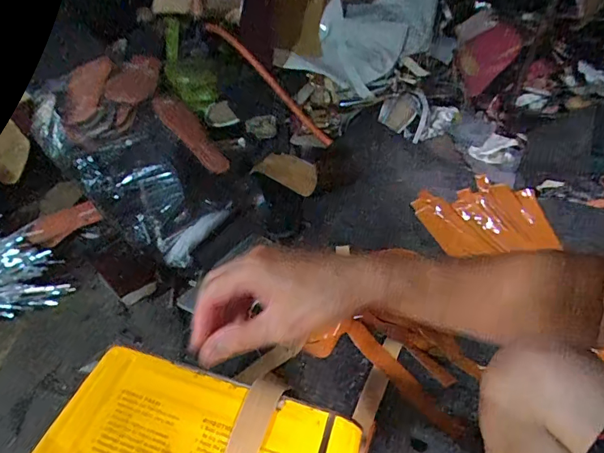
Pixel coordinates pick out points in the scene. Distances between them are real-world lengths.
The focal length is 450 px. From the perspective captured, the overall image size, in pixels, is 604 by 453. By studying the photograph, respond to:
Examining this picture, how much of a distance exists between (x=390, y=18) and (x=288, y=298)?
121.4cm

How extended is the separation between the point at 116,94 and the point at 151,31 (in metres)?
0.36

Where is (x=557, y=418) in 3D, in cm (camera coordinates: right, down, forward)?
(22.8, 17.1, 39.7)

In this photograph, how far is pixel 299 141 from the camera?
112.7 cm

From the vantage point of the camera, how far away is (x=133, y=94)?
0.96m

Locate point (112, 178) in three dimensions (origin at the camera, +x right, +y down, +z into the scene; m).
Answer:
(-0.382, -0.097, 0.899)

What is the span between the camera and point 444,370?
636 millimetres

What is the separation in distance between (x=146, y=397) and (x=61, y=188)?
0.71 meters

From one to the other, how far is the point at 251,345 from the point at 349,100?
99.8 cm

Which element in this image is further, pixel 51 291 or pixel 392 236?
pixel 392 236

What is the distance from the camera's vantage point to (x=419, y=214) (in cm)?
89.6

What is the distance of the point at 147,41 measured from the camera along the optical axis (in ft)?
4.03

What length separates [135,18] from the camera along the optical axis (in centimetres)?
123.1

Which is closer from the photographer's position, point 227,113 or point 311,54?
point 227,113

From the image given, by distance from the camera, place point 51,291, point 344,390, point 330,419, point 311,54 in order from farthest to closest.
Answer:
1. point 311,54
2. point 51,291
3. point 344,390
4. point 330,419

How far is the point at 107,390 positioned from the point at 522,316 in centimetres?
36.3

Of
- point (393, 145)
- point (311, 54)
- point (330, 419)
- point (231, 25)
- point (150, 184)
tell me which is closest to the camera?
point (330, 419)

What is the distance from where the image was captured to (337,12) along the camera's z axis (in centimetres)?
129.0

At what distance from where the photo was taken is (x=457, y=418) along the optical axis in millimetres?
570

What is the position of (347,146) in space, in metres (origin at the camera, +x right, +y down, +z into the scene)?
(0.112, -0.196, 1.100)

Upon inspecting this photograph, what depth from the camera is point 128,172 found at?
2.959ft

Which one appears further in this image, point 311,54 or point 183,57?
point 311,54

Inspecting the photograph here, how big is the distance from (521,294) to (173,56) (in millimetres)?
1053
